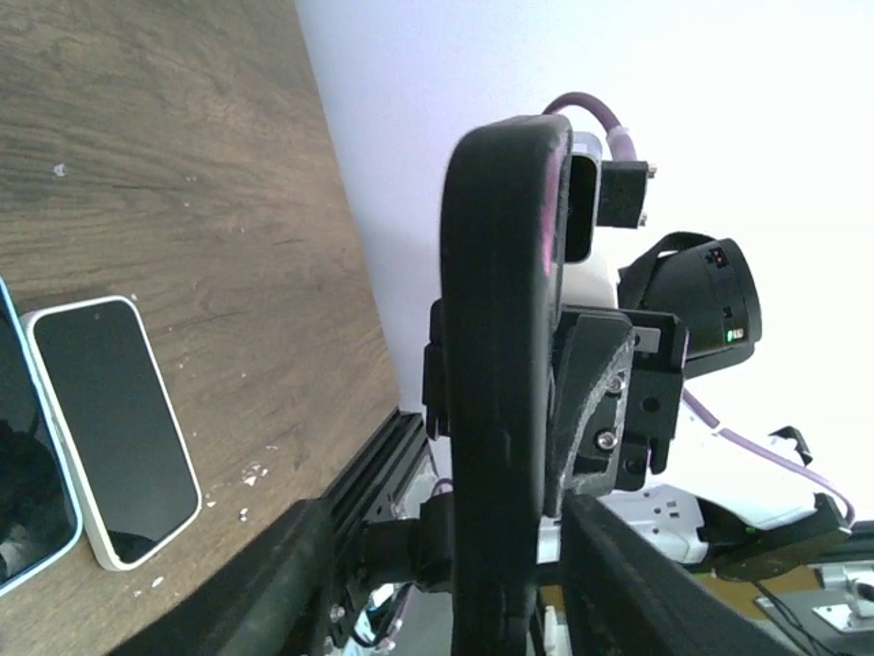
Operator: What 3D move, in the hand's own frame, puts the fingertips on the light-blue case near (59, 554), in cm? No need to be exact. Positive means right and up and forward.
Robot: [-19, -14, 12]
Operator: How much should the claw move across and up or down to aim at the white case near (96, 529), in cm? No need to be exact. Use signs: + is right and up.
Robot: [-19, -14]
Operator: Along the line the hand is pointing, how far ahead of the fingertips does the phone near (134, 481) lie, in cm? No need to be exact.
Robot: 17
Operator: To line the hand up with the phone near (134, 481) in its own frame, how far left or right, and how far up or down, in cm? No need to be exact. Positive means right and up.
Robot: [-18, -14]
